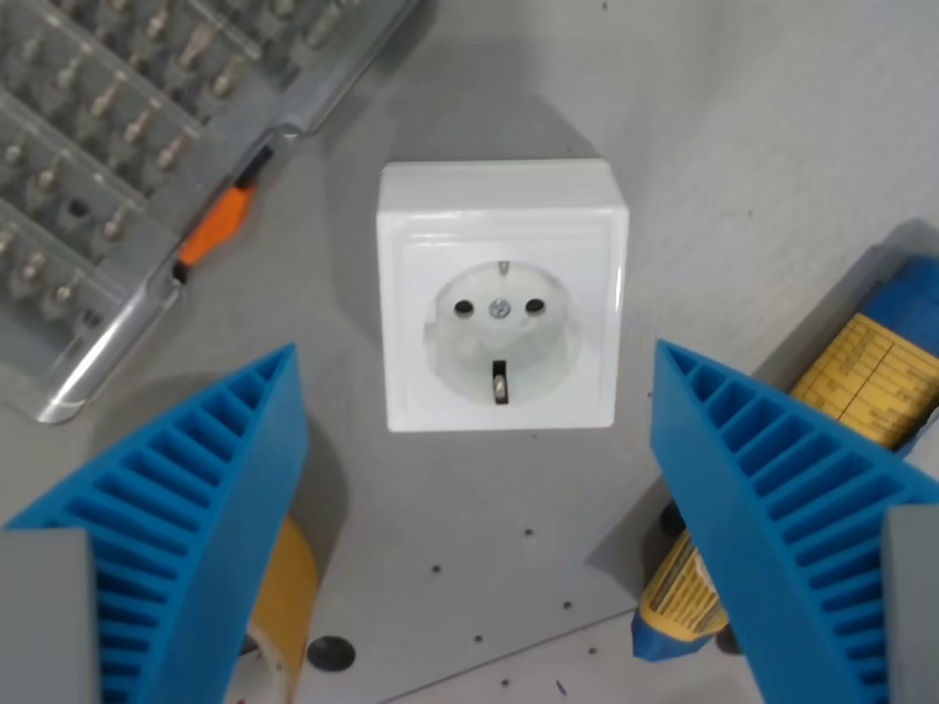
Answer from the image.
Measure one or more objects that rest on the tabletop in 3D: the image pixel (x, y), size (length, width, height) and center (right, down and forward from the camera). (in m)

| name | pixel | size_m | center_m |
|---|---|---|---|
| white power socket | [502, 283] | [0.061, 0.059, 0.051] | [0.007, -0.018, 0.243] |

